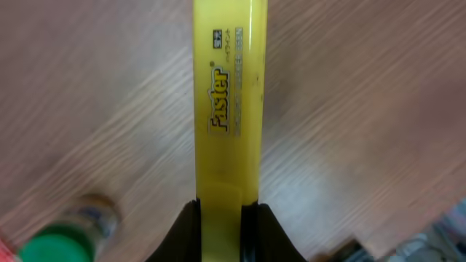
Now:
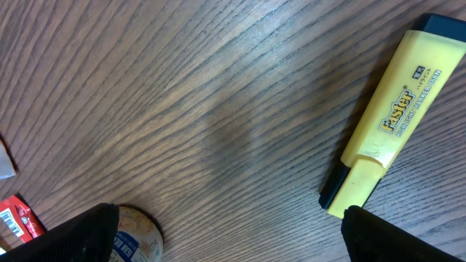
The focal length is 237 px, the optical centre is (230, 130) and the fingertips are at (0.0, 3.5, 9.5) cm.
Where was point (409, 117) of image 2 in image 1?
[237, 104]
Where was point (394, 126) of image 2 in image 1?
[225, 122]
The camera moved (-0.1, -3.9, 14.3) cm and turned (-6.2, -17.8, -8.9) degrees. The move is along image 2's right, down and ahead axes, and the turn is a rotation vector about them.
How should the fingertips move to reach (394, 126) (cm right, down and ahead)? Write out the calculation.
Same point in image 1: (225, 122)
Lens distortion: small
Without the rotation = (225, 122) rotated by (6.2, 17.8, 8.9) degrees = (304, 100)
Disparity in x = 304 - 394 = -90 px
Pixels from centre = 304 - 230 = 74 px
Depth = (focal length * move right - pixels from centre * move ahead) / disparity = (237 * (-0.1) - 74 * 14.3) / (-90) = (-23.7 - 1058.2) / (-90) = -1081.9 / (-90) = 12.0 cm
Right of the camera = (x - centre x) * depth / focal length = (394 - 230) * 12.0 / 237 = 8.3 cm
Down from the camera = (y - centre y) * depth / focal length = (126 - 130) * 12.0 / 237 = -0.2 cm
Offset = (right, down, depth) - fingertips = (8.3, -0.2, 12.0) - (0.0, 3.5, 9.5) = (8.3, -3.7, 2.5) cm
Between the fingers? no
